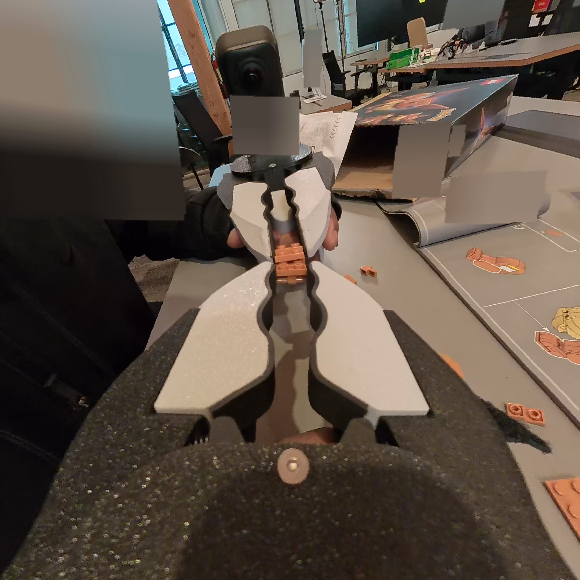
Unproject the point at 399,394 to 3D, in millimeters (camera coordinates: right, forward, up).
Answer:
(28, 67, -26)

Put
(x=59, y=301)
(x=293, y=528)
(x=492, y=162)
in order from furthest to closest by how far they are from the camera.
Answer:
(x=492, y=162), (x=59, y=301), (x=293, y=528)

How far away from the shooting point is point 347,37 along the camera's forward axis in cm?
467.8

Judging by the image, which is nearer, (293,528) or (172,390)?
(293,528)

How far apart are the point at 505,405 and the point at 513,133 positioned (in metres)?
0.53

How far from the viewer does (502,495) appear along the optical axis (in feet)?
0.17

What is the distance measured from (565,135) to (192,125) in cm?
212.7

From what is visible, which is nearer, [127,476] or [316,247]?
[127,476]

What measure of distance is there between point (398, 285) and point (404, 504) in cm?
22.8

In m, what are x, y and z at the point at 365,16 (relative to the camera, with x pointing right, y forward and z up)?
(1.153, 3.891, 4.145)

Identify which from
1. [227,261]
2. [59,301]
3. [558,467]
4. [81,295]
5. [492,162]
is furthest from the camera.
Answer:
[492,162]

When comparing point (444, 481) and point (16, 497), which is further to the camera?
point (16, 497)

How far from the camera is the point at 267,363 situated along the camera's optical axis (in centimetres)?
7.5

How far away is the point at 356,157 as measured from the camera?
545 mm

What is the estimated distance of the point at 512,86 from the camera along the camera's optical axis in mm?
443

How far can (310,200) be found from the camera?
0.17 meters

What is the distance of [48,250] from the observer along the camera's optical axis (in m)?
0.20

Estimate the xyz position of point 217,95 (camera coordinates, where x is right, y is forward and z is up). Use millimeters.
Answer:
(-691, 2497, 1869)

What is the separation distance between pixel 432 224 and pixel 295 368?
197 mm

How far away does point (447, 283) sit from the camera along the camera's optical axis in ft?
0.78

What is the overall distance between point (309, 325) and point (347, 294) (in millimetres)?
144

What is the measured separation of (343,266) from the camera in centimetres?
29.5

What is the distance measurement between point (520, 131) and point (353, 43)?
6.02 m
